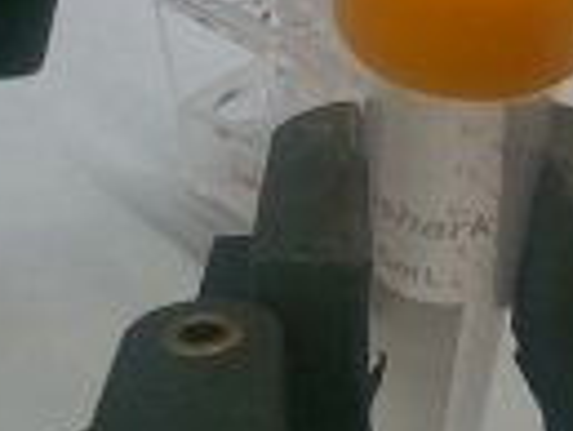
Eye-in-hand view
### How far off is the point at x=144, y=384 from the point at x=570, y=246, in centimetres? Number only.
3.8

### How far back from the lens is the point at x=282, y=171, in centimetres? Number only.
9.1

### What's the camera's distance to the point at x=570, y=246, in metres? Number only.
0.082

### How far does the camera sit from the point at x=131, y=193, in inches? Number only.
12.2

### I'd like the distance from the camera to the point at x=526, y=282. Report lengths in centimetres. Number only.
9.4

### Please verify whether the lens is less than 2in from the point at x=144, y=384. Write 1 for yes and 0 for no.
0

